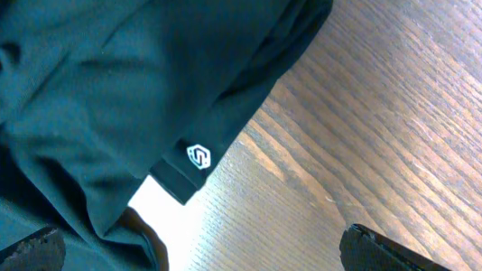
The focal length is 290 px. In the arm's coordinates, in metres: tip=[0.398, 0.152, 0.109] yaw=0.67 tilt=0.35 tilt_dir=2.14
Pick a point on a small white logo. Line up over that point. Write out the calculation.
Small white logo: pixel (199, 154)
Where the gripper would land: (196, 169)
Error right in the image ≈ 0.002 m
Error up in the image ≈ 0.010 m
Image right, in the arm's axes = (cos(yaw), sin(yaw)) = (cos(0.67), sin(0.67)) = (0.784, 0.621)
Image up, in the arm's axes = (-sin(yaw), cos(yaw)) = (-0.621, 0.784)
Move = error right × image right + error up × image up = 0.002 × (0.784, 0.621) + 0.010 × (-0.621, 0.784) = (-0.005, 0.009) m
New position = tip + move = (0.398, 0.152) + (-0.005, 0.009) = (0.393, 0.161) m
Distance to move = √((-0.005)² + 0.009²) = 0.010 m
Lined up before moving (within 0.02 m)? 0.010 < 0.02, so yes
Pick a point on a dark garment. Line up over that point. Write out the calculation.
Dark garment: pixel (88, 72)
Where the gripper would land: (196, 169)
Error right in the image ≈ -0.067 m
Error up in the image ≈ 0.063 m
Image right, in the arm's axes = (cos(yaw), sin(yaw)) = (cos(0.67), sin(0.67)) = (0.784, 0.621)
Image up, in the arm's axes = (-sin(yaw), cos(yaw)) = (-0.621, 0.784)
Move = error right × image right + error up × image up = -0.067 × (0.784, 0.621) + 0.063 × (-0.621, 0.784) = (-0.092, 0.008) m
New position = tip + move = (0.398, 0.152) + (-0.092, 0.008) = (0.306, 0.160) m
Distance to move = √((-0.092)² + 0.008²) = 0.092 m
Lined up before moving (within 0.02 m)? 0.092 ≥ 0.02, so no
